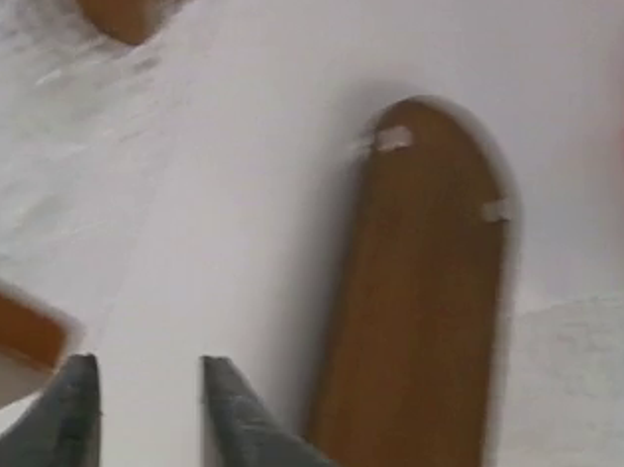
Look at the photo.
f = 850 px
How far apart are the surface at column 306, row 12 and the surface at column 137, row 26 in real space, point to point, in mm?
166
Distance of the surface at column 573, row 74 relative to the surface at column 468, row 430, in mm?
325
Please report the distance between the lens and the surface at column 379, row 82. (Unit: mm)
498
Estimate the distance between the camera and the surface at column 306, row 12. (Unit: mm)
478
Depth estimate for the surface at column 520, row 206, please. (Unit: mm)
544
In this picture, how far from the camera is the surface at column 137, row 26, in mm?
330
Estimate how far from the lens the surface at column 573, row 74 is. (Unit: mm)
640
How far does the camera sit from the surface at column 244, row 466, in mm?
95
